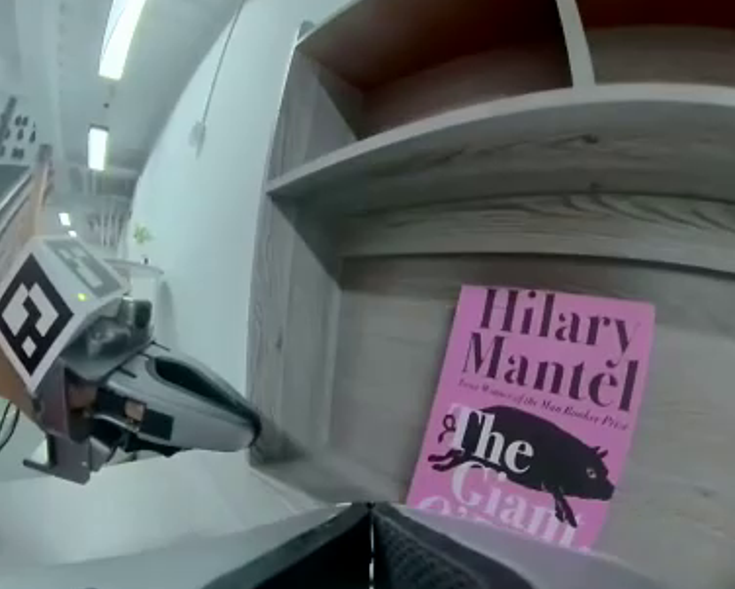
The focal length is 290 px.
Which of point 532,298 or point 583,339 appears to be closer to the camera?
point 583,339

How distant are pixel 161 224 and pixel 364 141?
6.103 ft

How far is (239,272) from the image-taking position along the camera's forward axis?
2.302ft

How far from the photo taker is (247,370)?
0.325 meters

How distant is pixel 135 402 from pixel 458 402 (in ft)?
0.807

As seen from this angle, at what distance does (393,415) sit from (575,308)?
0.237 meters

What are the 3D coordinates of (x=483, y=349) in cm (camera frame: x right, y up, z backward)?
(10.2, -4.5, -24.4)

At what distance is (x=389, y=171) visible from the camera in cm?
26.0

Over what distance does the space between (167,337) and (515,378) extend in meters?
1.502

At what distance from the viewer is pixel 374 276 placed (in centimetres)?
38.6

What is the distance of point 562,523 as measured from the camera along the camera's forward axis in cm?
15.1

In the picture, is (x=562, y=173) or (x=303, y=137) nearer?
(x=562, y=173)

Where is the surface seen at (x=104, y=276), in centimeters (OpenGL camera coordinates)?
(-18.8, 2.2, -17.6)

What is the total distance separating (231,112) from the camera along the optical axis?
924 mm

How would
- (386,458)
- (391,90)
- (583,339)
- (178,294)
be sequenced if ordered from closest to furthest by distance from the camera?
(583,339)
(386,458)
(391,90)
(178,294)

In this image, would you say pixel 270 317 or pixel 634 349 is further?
pixel 270 317

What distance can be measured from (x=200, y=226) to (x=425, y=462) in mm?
1071

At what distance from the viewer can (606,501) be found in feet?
0.452

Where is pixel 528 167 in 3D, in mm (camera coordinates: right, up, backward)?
(120, 100, -207)

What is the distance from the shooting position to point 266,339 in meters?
0.338

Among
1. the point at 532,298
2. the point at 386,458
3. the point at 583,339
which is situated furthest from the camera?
the point at 386,458

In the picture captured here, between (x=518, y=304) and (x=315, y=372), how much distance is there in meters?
0.274

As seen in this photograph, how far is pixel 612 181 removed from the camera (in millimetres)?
187
